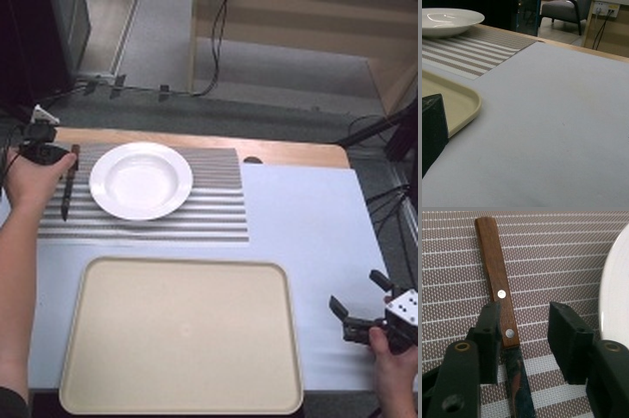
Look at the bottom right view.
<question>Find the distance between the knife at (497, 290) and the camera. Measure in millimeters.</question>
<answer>It's roughly 134 millimeters from the lens.</answer>
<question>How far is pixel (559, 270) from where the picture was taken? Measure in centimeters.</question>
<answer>It's roughly 16.3 centimeters from the lens.</answer>
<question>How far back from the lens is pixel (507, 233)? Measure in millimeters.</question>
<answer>Roughly 161 millimeters.</answer>
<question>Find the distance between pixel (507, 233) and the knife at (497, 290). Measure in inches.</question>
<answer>Straight line: 2.4 inches.</answer>
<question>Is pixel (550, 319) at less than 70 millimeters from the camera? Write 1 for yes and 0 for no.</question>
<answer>0</answer>
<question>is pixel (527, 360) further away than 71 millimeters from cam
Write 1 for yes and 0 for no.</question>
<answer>1</answer>
